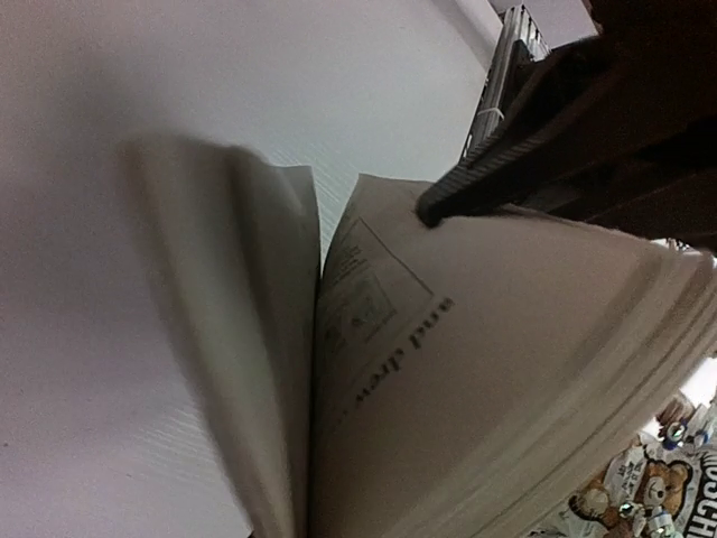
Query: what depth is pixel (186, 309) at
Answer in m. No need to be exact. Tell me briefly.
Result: The camera is separated from pixel (186, 309) by 0.22 metres.
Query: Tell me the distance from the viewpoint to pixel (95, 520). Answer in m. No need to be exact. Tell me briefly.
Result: Pixel (95, 520) appears at a camera distance of 0.16 metres.
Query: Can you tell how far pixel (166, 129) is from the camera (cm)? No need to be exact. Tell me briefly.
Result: The distance between the lens and pixel (166, 129) is 21 centimetres.
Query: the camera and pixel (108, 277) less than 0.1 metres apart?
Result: No.
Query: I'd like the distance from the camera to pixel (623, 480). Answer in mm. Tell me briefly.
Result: From where the picture was taken, pixel (623, 480) is about 642 millimetres away.
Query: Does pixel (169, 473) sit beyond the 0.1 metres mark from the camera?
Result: Yes.
